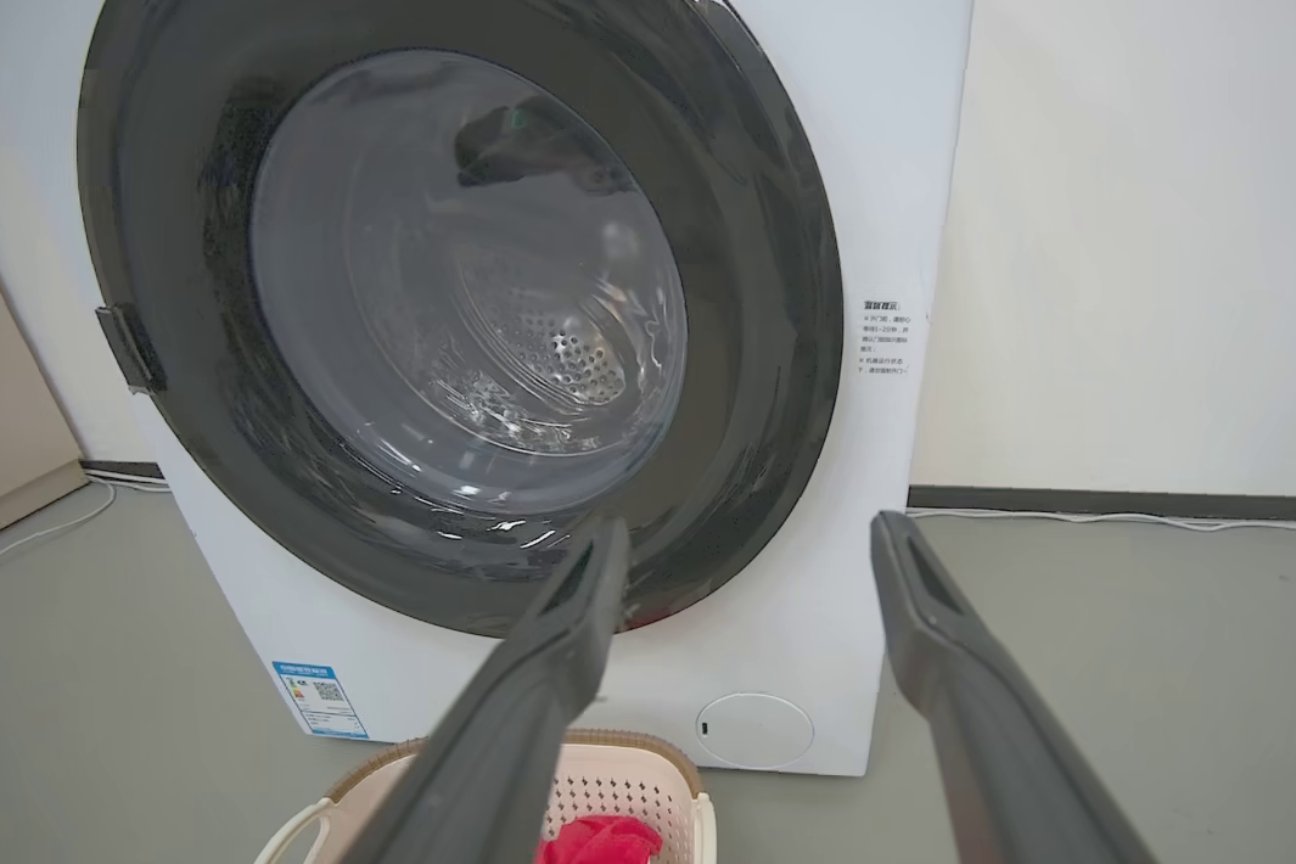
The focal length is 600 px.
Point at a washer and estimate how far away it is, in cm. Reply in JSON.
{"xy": [428, 372], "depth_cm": 44.6}
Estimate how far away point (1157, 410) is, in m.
0.752
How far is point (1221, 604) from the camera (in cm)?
70.5
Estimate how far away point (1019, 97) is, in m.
0.601
